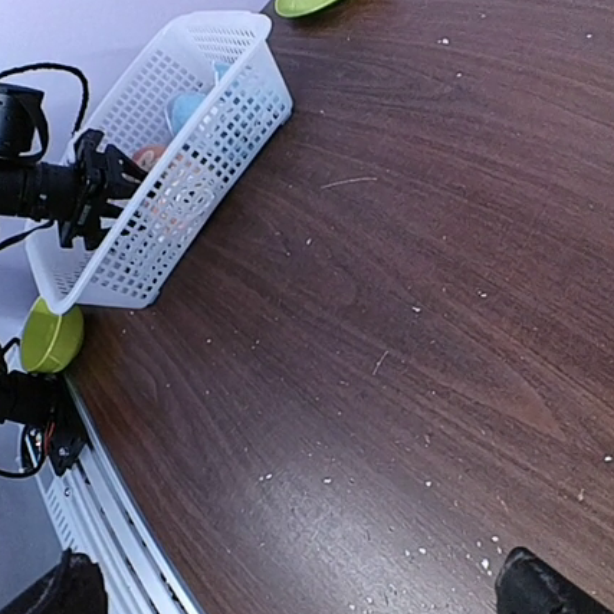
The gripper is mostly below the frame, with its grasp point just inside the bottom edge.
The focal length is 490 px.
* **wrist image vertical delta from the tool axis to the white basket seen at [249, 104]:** 10.7 centimeters up
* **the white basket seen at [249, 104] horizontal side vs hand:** left
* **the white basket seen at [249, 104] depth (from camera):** 43.1 centimeters
